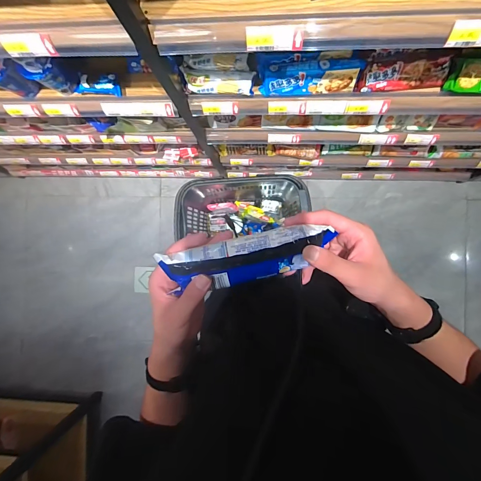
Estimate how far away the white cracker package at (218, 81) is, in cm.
69.2
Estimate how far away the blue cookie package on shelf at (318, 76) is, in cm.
65.9
